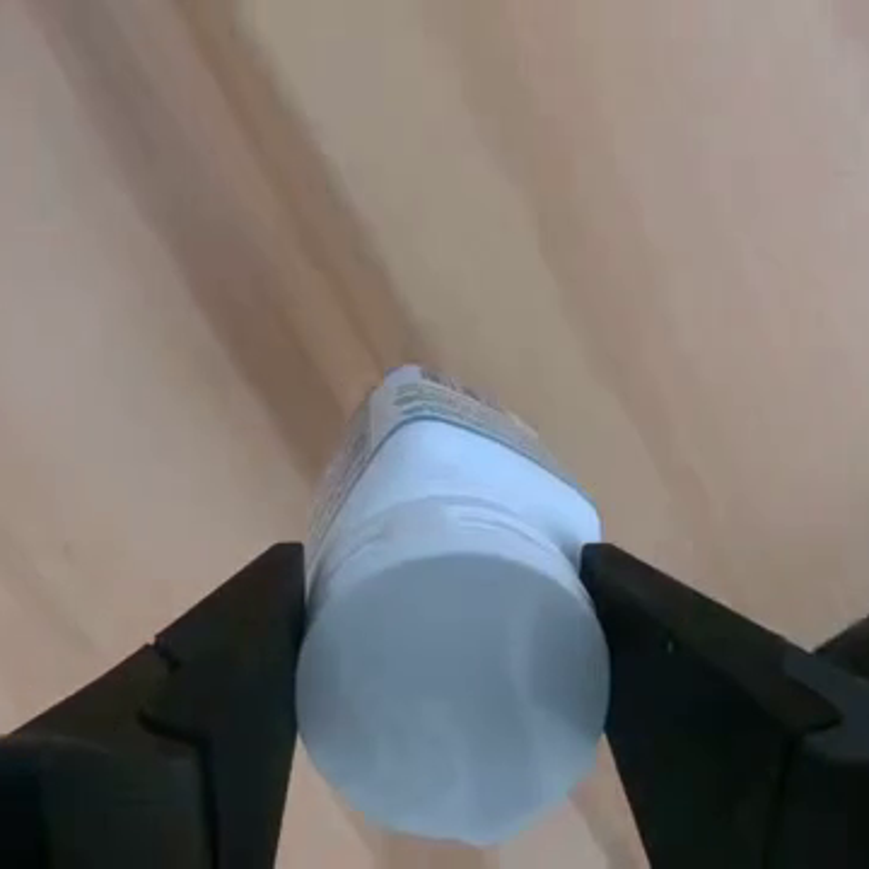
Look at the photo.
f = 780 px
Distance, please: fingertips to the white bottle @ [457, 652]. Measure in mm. 20mm
